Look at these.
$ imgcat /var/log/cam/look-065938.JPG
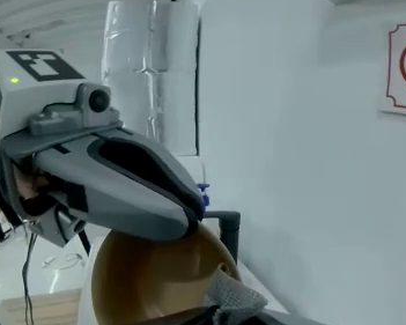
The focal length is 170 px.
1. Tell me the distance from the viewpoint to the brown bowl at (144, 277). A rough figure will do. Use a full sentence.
Relative to the camera, the brown bowl at (144, 277) sits at a depth of 126 mm.
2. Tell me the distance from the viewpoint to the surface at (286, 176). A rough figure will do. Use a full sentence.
Seen from the camera, the surface at (286, 176) lies at a depth of 301 mm.
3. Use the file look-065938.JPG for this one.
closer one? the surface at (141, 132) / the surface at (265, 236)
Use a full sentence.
Comparing the surface at (141, 132) with the surface at (265, 236), the nearer to the camera is the surface at (265, 236).
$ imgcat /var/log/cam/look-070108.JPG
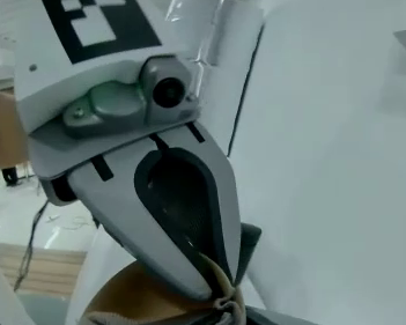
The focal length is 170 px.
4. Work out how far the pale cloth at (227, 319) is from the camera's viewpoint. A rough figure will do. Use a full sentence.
The pale cloth at (227, 319) has a depth from the camera of 55 mm.
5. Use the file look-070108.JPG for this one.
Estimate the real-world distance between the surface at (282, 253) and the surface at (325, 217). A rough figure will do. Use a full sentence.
The real-world distance between the surface at (282, 253) and the surface at (325, 217) is approximately 131 mm.
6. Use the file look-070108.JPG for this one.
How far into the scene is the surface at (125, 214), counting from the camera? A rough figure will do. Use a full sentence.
The range from the camera to the surface at (125, 214) is 93 mm.
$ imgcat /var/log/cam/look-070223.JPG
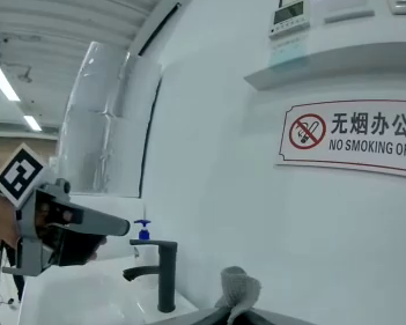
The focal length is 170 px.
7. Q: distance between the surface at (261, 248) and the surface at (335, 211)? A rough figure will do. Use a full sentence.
In the real scene, the surface at (261, 248) and the surface at (335, 211) are separated by 151 mm, point to point.
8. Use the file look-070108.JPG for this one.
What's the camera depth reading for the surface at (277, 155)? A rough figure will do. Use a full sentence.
The image puts the surface at (277, 155) at a depth of 421 mm.
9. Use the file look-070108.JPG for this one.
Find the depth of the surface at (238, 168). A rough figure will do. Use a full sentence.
The depth of the surface at (238, 168) is 627 mm.
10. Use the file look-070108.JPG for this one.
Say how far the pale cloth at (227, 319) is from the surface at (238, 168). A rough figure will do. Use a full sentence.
The distance separating the pale cloth at (227, 319) and the surface at (238, 168) is roughly 587 mm.
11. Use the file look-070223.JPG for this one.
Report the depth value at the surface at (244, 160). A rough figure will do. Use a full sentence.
Relative to the camera, the surface at (244, 160) sits at a depth of 371 mm.
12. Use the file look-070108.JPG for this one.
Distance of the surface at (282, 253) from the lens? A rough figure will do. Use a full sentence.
The surface at (282, 253) lies at roughly 305 mm from the camera.
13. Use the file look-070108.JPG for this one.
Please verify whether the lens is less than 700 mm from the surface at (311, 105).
Yes.
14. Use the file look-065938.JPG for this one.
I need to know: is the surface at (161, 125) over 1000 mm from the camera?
No.
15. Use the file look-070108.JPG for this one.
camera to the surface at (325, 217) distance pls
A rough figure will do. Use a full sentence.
Relative to the camera, the surface at (325, 217) sits at a depth of 235 mm.
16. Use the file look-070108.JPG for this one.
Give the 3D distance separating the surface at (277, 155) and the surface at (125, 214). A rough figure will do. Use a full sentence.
distance from the surface at (277, 155) to the surface at (125, 214) is roughly 402 mm
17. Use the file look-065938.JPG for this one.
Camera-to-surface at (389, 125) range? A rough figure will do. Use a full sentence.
Seen from the camera, the surface at (389, 125) lies at a depth of 136 mm.
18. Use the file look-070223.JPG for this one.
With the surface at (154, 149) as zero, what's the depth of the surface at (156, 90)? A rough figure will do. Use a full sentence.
The additional distance from the camera to the surface at (156, 90), beyond the surface at (154, 149), is 130 mm.
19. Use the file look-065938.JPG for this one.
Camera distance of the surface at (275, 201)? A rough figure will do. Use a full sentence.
Along the camera's viewing axis, the surface at (275, 201) is 323 mm out.
